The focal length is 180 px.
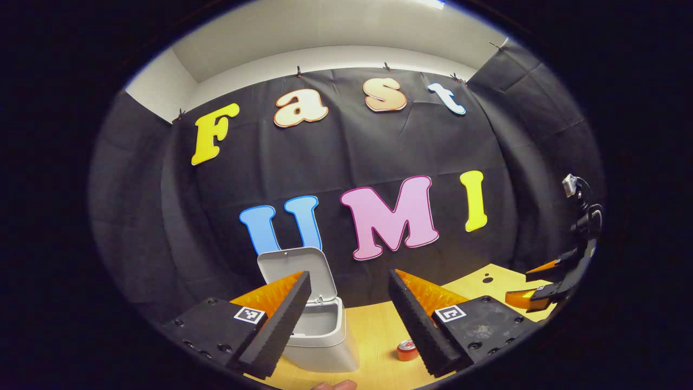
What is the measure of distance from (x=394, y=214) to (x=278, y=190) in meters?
0.461

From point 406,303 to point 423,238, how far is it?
0.620m

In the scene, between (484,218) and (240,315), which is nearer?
(240,315)

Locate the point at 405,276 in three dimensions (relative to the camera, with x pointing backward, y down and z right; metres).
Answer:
(-0.123, 0.070, 0.048)

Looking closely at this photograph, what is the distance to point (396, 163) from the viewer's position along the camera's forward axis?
64.5cm

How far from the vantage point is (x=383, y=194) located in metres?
0.641

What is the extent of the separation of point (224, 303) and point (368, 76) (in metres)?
1.005

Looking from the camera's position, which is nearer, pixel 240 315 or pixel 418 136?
pixel 240 315

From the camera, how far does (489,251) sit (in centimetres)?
64.1

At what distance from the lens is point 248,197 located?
63.3 cm

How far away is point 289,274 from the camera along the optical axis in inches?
16.37

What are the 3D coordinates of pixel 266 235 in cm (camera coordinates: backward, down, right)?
(-63.0, 16.3, -32.0)

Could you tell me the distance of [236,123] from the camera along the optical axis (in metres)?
0.648

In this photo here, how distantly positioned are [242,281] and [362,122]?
3.236 feet

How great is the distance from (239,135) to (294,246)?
0.622m

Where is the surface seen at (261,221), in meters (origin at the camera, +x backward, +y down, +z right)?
(-0.631, 0.098, -0.337)

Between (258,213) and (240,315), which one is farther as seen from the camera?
(258,213)

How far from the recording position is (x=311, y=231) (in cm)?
64.4

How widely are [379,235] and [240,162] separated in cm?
67.8

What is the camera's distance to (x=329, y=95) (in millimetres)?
657

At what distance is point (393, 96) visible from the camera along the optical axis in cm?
66.0
